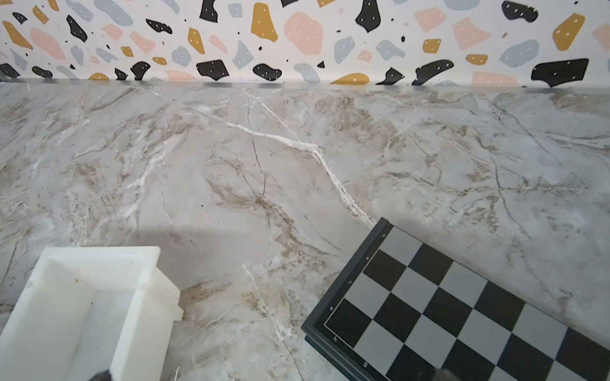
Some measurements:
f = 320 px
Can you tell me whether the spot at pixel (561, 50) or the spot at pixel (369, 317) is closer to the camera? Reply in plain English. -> The spot at pixel (369, 317) sits closer.
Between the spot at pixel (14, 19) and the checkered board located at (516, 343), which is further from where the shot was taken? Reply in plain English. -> The spot at pixel (14, 19) lies farther out.
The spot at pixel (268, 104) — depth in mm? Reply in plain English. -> The depth is 484 mm.
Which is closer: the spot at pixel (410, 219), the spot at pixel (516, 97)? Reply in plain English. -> The spot at pixel (410, 219) is nearer.
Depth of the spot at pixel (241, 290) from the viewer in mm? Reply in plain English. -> Approximately 321 mm.
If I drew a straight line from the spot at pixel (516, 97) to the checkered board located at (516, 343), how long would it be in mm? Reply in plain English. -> roughly 305 mm
